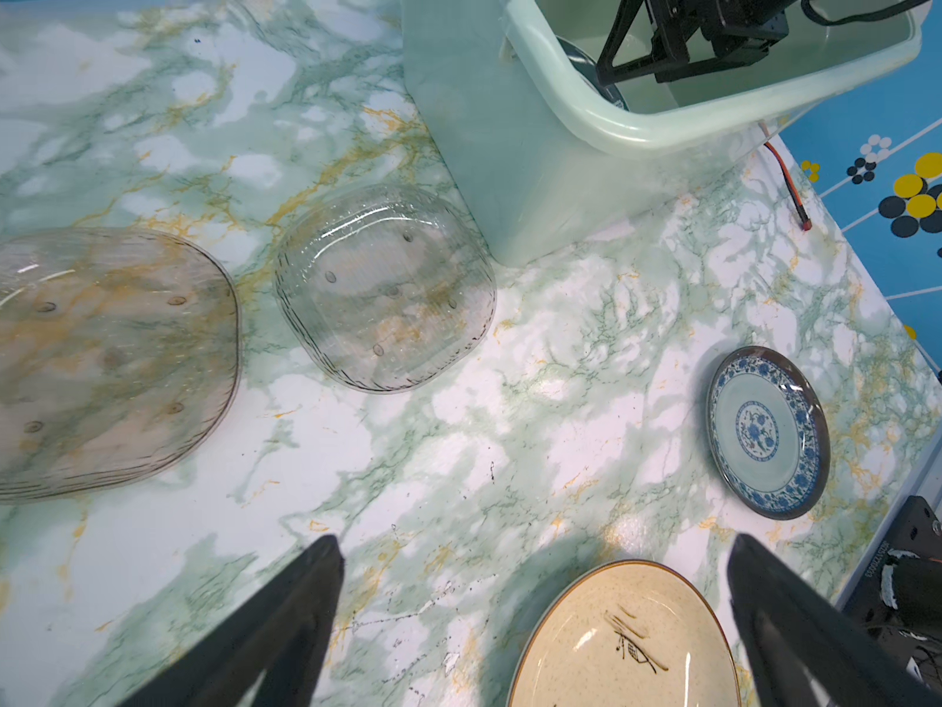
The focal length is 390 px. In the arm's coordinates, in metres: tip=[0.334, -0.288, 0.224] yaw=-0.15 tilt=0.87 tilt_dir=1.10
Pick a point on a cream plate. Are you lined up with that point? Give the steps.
Cream plate: pixel (628, 641)
Going straight down, the gripper lands at: (425, 507)
Offset right in the image ≈ 0.156 m
Offset up in the image ≈ -0.090 m
Image right, in the arm's axes = (cos(yaw), sin(yaw)) = (cos(-0.15), sin(-0.15)) = (0.989, -0.149)
Image up, in the arm's axes = (-sin(yaw), cos(yaw)) = (0.149, 0.989)
Move = offset right × image right + offset up × image up = 0.156 × (0.989, -0.149) + (-0.090) × (0.149, 0.989) = (0.141, -0.112) m
Target = tip + move = (0.334, -0.288) + (0.141, -0.112) = (0.475, -0.400) m
Distance to move = √(0.141² + (-0.112)²) = 0.180 m
Lined up (within 0.02 m)? 0.180 ≥ 0.02, so no
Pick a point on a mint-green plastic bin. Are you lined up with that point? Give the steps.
Mint-green plastic bin: pixel (561, 163)
Going straight down, the gripper lands at: (425, 507)
Offset right in the image ≈ 0.041 m
Offset up in the image ≈ 0.167 m
Image right, in the arm's axes = (cos(yaw), sin(yaw)) = (cos(-0.15), sin(-0.15)) = (0.989, -0.149)
Image up, in the arm's axes = (-sin(yaw), cos(yaw)) = (0.149, 0.989)
Move = offset right × image right + offset up × image up = 0.041 × (0.989, -0.149) + 0.167 × (0.149, 0.989) = (0.065, 0.159) m
Target = tip + move = (0.334, -0.288) + (0.065, 0.159) = (0.399, -0.129) m
Distance to move = √(0.065² + 0.159²) = 0.172 m
Lined up (within 0.02 m)? 0.172 ≥ 0.02, so no
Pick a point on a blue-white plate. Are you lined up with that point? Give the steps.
Blue-white plate: pixel (769, 438)
Going straight down, the gripper lands at: (425, 507)
Offset right in the image ≈ 0.332 m
Offset up in the image ≈ 0.055 m
Image right, in the arm's axes = (cos(yaw), sin(yaw)) = (cos(-0.15), sin(-0.15)) = (0.989, -0.149)
Image up, in the arm's axes = (-sin(yaw), cos(yaw)) = (0.149, 0.989)
Move = offset right × image right + offset up × image up = 0.332 × (0.989, -0.149) + 0.055 × (0.149, 0.989) = (0.337, 0.005) m
Target = tip + move = (0.334, -0.288) + (0.337, 0.005) = (0.671, -0.283) m
Distance to move = √(0.337² + 0.005²) = 0.337 m
Lined up (within 0.02 m)? 0.337 ≥ 0.02, so no
